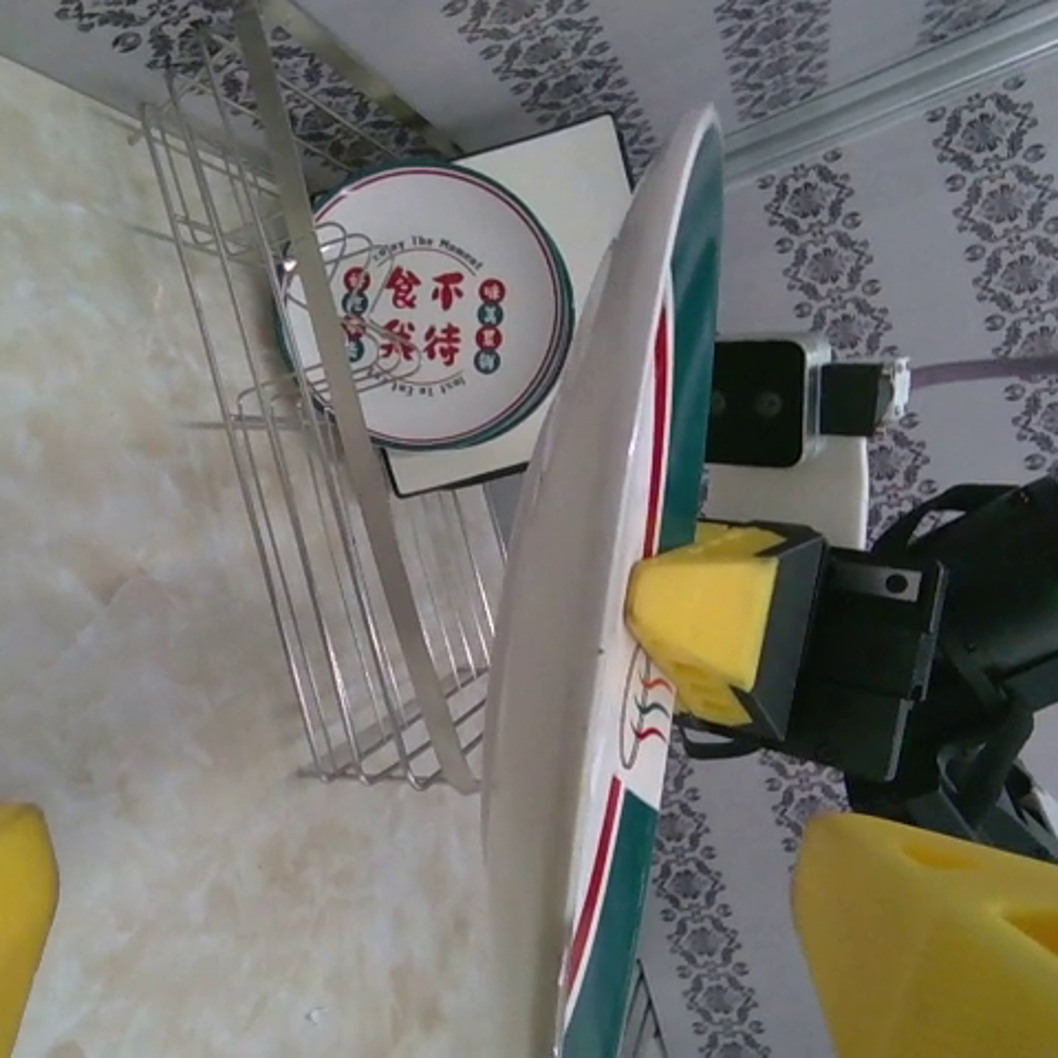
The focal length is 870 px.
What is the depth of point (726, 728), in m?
0.251
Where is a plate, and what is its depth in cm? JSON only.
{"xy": [455, 298], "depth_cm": 54.5}
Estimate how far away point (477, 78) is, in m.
0.549
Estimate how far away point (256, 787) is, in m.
0.433
